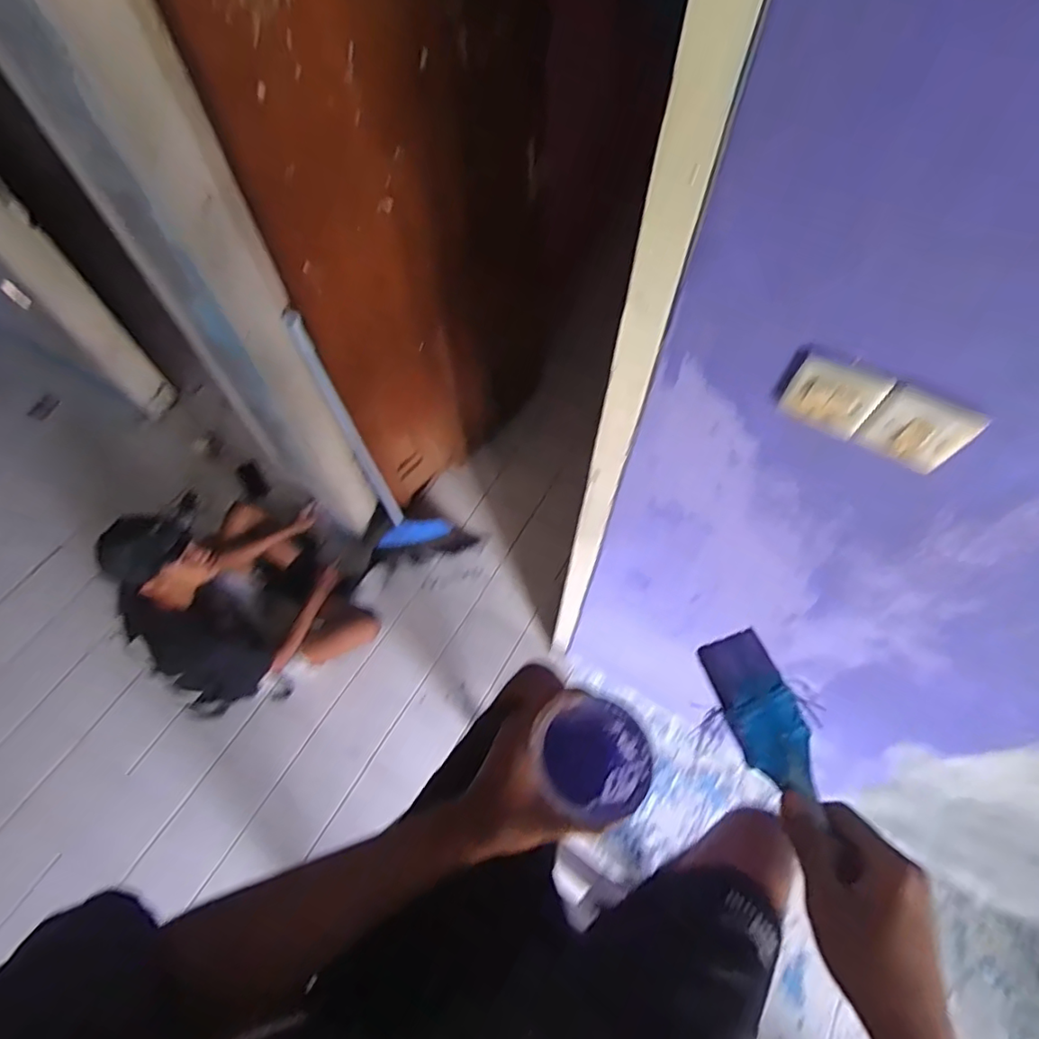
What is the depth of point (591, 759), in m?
0.414
